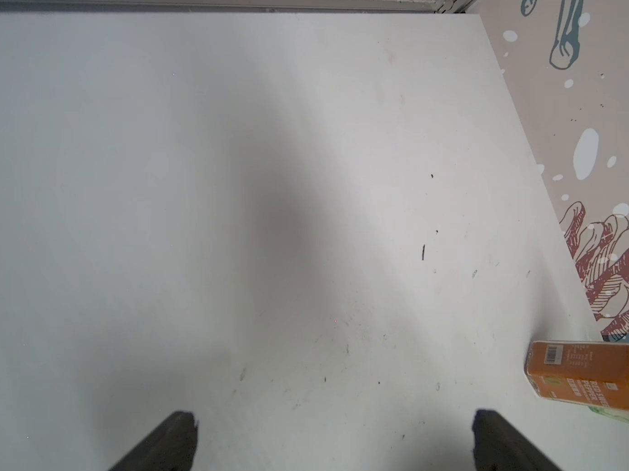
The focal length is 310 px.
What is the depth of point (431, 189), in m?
0.277
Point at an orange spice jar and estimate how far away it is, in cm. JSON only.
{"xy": [591, 374], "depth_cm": 27.2}
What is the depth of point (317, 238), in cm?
19.3
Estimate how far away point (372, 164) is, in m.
0.237
